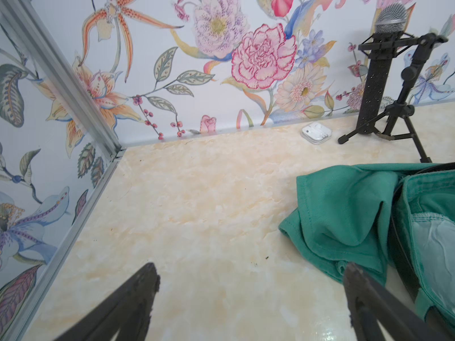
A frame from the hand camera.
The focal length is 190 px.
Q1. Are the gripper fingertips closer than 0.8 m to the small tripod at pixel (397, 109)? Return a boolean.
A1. True

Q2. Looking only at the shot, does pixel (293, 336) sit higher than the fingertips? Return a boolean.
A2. False

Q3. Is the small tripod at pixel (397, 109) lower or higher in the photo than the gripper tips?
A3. Higher

